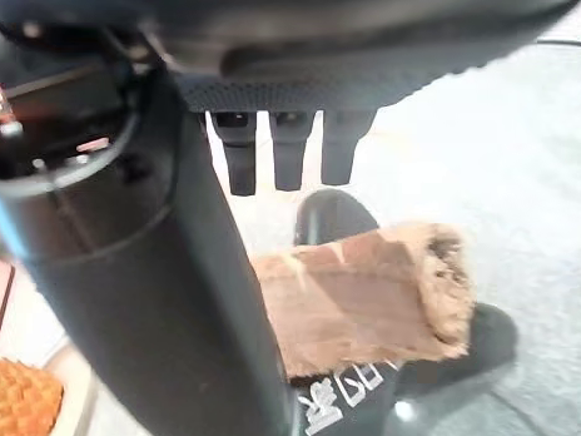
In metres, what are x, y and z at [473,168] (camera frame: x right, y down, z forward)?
(0.303, -0.083, 0.664)

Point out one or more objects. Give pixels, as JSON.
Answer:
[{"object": "cloth", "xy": [371, 297]}]

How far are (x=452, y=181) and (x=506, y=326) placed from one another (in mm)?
271

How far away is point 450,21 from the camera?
2.22 inches

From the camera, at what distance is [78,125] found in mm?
57

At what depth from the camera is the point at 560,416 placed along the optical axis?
420 millimetres

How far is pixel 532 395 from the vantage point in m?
0.442

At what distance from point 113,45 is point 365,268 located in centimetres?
18.0

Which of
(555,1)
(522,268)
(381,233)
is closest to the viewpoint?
(555,1)

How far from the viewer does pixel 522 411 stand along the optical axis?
440 millimetres

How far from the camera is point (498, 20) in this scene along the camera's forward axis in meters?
0.057

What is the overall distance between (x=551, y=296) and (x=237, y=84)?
535 mm

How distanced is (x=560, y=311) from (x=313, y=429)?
1.232 feet

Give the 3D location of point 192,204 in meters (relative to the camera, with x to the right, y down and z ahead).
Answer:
(-0.017, -0.002, 0.065)

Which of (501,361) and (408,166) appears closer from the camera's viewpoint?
(501,361)

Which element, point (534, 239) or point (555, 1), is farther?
point (534, 239)

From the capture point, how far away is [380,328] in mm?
216

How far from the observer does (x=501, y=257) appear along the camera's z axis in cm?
54.4
